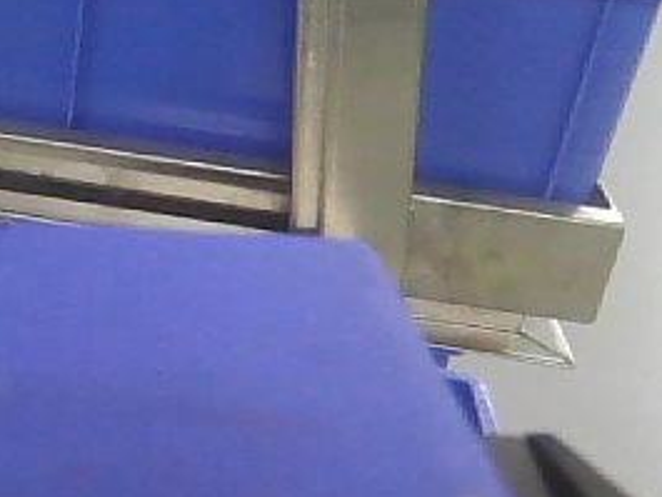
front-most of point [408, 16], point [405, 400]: point [405, 400]
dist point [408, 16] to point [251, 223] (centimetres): 15.1
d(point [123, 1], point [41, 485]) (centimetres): 63.7
